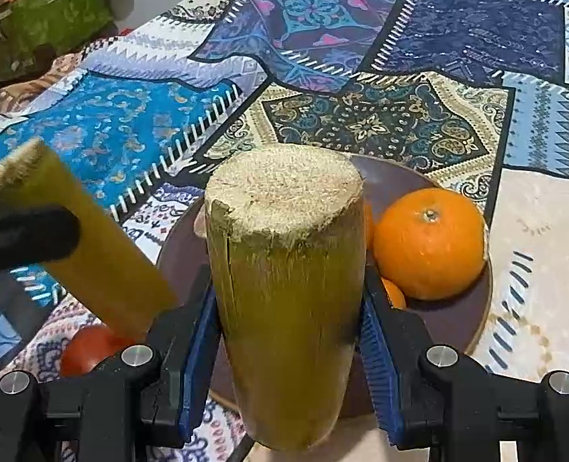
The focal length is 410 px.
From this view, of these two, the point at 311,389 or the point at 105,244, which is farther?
the point at 105,244

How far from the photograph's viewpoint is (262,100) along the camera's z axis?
1.268ft

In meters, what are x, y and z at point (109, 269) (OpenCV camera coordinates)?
(-0.067, 0.016, 0.149)

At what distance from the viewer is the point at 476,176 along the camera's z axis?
282 millimetres

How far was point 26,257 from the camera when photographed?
10.8 cm

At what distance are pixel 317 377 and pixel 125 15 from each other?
1.768 metres

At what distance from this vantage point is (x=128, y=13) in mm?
1450

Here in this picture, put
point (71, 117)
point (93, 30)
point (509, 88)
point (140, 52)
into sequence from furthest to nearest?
point (93, 30) > point (140, 52) > point (71, 117) > point (509, 88)

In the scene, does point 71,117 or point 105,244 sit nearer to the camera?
point 105,244

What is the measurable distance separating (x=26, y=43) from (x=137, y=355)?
1.505m

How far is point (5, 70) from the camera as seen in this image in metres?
1.239

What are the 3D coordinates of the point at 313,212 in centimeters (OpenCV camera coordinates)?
(0.6, -0.4, 8.4)

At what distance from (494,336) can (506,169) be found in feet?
0.470

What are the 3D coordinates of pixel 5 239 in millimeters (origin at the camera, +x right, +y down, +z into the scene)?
(-81, 5, 102)

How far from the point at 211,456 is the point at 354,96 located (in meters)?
0.328

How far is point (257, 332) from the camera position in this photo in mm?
98

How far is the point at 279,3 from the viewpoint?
44.9cm

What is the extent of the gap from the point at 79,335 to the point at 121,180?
0.511ft

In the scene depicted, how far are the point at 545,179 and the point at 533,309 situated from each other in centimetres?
11.3

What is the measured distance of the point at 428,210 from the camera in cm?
20.6

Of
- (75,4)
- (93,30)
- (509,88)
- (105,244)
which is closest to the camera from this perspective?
(105,244)

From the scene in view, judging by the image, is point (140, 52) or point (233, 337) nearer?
point (233, 337)

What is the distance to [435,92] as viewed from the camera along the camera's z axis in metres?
0.349
